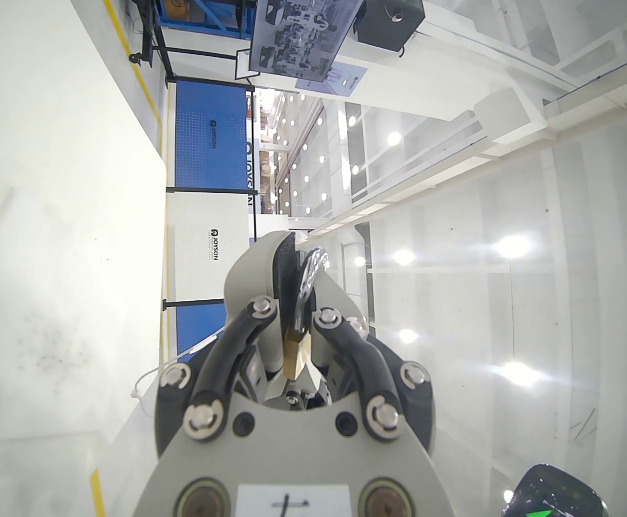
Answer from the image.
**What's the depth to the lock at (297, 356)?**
11.9 centimetres.

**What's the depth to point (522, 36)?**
305.2 centimetres.

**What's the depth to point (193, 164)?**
292.4 centimetres.

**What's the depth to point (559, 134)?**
356.0 centimetres.

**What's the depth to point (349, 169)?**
585.3 centimetres.

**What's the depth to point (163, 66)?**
266.3 centimetres.

